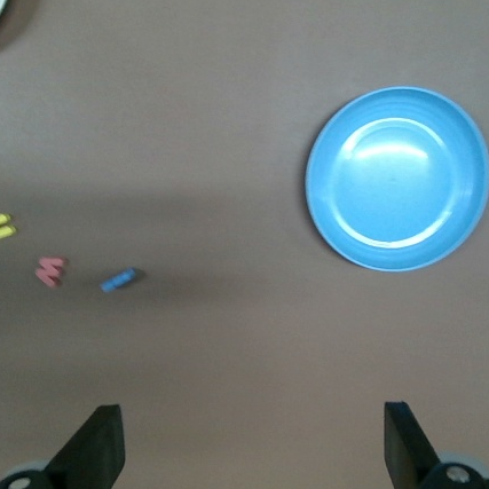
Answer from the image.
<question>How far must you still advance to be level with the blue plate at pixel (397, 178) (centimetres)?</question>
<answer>Still 34.1cm.</answer>
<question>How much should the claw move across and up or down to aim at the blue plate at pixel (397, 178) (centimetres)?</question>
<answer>You'd go 14.0cm to the right and 9.9cm up.</answer>
